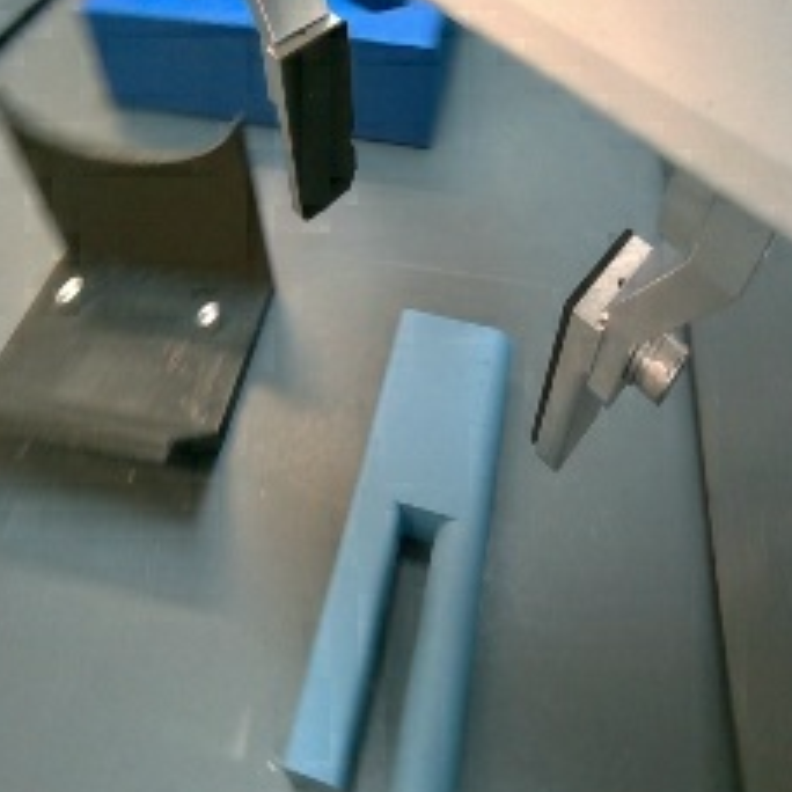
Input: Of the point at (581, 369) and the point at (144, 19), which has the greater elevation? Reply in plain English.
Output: The point at (581, 369) is higher.
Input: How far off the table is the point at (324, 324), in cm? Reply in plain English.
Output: It's 0.0 centimetres up.
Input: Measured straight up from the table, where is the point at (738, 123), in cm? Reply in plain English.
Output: It's 16.2 centimetres up.
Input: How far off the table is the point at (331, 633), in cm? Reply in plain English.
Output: It's 2.0 centimetres up.
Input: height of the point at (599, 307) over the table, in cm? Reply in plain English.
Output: It's 12.0 centimetres up.
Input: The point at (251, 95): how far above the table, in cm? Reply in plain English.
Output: Its height is 1.6 centimetres.
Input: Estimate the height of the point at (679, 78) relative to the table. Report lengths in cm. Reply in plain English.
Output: It's 16.4 centimetres up.
